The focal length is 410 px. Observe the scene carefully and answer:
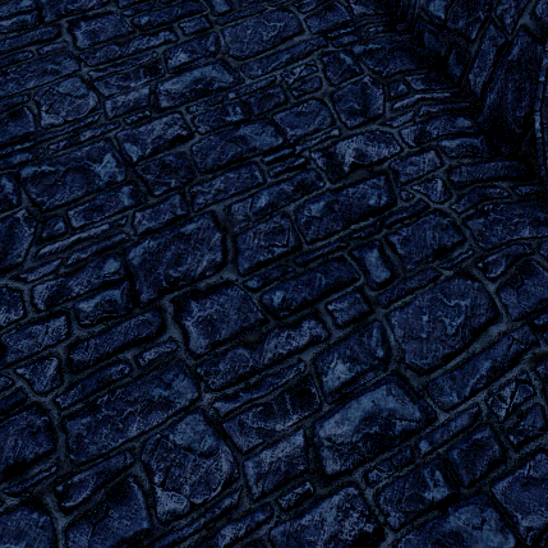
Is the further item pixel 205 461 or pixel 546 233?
pixel 546 233

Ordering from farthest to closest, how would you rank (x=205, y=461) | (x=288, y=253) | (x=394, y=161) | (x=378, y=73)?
1. (x=378, y=73)
2. (x=394, y=161)
3. (x=288, y=253)
4. (x=205, y=461)

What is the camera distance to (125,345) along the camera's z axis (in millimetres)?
3259

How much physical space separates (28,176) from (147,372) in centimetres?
213

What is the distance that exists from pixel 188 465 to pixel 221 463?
0.74ft

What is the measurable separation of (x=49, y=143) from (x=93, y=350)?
6.73 ft

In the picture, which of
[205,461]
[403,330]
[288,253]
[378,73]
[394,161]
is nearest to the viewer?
[205,461]

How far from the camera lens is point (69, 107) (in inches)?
158

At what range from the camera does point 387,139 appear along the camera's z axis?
375 cm

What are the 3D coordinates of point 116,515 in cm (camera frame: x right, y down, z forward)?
(-100, 154, 292)

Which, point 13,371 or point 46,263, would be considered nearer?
point 13,371

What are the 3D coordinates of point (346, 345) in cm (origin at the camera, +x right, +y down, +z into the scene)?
(57, 53, 318)

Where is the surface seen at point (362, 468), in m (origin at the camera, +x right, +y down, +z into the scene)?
(0.61, 1.31, 2.93)

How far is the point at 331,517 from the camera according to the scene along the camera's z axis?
9.35 feet

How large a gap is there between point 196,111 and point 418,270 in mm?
2585

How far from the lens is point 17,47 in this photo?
429 cm

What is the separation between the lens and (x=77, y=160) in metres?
3.81

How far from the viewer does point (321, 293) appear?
3318mm

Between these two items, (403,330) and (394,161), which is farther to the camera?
(394,161)

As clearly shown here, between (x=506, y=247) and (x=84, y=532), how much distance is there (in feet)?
12.2

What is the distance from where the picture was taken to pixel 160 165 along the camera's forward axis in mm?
3755

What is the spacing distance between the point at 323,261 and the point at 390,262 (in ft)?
1.83

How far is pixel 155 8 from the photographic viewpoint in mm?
4419
